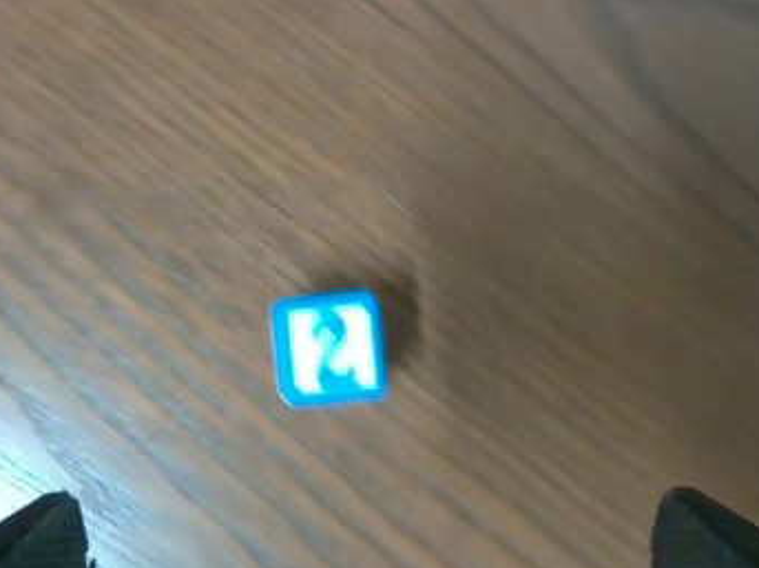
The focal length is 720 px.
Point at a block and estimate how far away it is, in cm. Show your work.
Position in the image: (328, 323)
Opposite edges: (323, 292), (336, 404)
Span in the image = sqrt((336 - 323)^2 + (404 - 292)^2) = 113 px
Real span ≈ 3.2 cm
Distance = focal length * real span / span in the image = 720 * 3.2 / 113 = 20.4 cm
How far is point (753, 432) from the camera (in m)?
0.244
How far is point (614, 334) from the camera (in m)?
0.244
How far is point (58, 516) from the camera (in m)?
0.087
